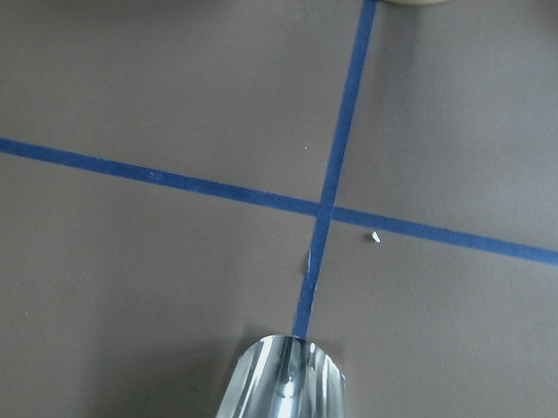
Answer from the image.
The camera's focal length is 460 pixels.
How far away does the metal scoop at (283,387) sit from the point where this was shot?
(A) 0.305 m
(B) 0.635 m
A
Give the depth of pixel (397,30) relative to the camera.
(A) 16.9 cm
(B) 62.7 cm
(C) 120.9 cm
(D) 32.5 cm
D
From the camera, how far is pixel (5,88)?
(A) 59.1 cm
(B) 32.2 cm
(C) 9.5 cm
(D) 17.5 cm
B
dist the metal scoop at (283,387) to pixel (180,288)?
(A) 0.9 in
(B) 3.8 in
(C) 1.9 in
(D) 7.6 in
B
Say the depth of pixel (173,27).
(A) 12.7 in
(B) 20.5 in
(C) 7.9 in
A
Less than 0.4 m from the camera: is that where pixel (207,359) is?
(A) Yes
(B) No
A
